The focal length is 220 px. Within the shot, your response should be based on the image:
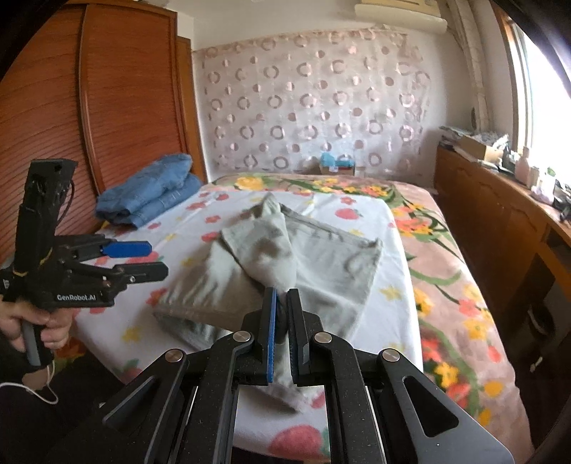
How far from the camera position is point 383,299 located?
219 millimetres

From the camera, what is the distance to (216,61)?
167.4 centimetres

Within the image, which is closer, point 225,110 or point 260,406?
point 260,406

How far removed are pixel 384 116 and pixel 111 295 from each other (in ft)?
7.046

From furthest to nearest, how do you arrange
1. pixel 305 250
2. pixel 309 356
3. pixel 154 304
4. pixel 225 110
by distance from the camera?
pixel 225 110, pixel 305 250, pixel 154 304, pixel 309 356

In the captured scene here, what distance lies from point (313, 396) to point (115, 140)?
121.3cm

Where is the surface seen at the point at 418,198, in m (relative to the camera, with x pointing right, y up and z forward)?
(0.818, 0.222, 1.098)

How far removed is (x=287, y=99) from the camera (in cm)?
178.5

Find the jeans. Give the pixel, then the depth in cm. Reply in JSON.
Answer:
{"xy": [150, 192], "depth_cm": 43.1}

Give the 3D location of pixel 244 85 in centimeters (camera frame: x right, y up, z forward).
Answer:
(-35.2, 149.1, 178.6)

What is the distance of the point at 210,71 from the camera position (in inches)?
68.88

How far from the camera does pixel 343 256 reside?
292mm

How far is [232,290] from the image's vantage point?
0.617 ft

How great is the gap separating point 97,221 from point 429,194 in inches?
74.14

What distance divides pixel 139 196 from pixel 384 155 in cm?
200.4

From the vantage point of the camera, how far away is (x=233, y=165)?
2.298 meters

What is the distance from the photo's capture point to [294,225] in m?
0.370

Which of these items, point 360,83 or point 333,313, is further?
point 360,83

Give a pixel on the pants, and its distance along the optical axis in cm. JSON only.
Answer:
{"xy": [321, 256], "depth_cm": 29.7}
